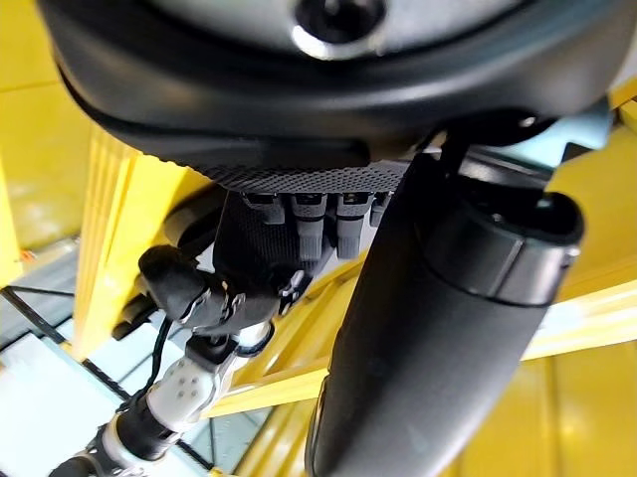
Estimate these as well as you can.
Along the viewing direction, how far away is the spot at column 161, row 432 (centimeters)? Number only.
29

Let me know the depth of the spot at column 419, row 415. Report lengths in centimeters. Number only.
7

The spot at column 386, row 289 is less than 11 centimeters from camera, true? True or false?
True.

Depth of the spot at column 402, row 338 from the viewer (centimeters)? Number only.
7

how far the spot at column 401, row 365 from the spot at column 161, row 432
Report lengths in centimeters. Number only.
31

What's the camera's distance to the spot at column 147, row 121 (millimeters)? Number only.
59

